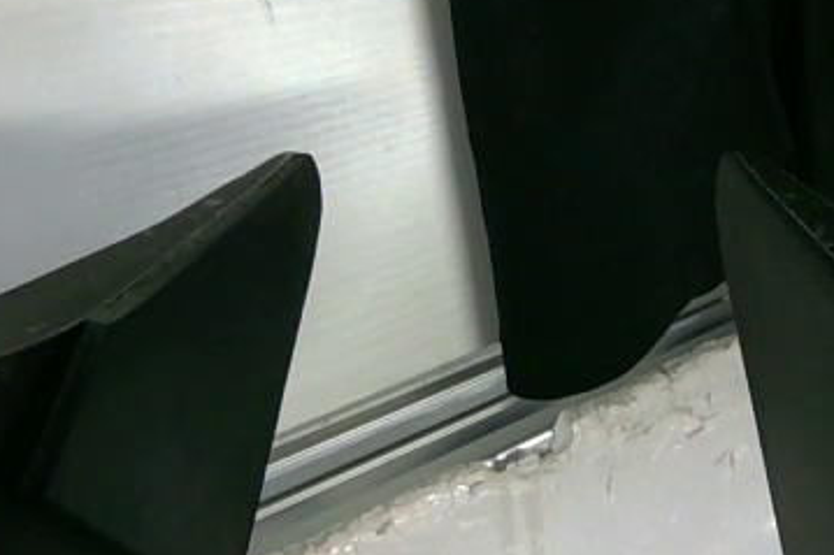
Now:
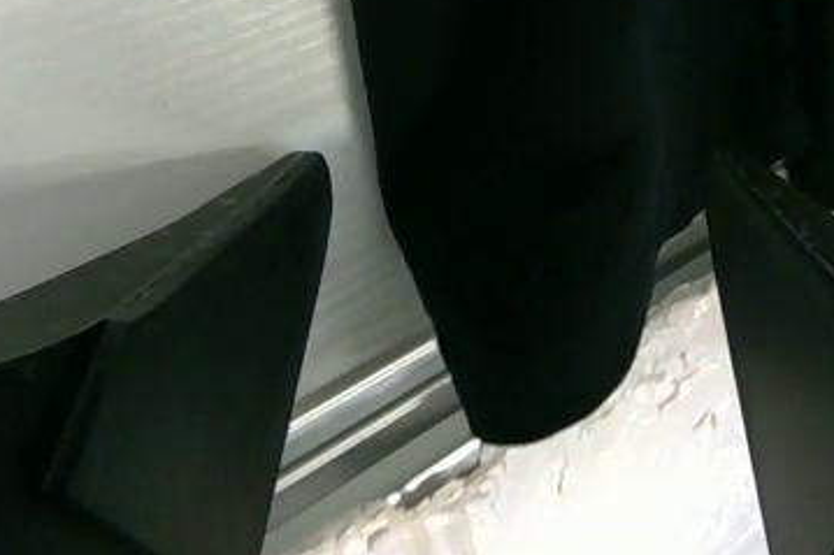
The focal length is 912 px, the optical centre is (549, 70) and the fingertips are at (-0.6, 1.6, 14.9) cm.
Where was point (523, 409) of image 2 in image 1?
[560, 371]
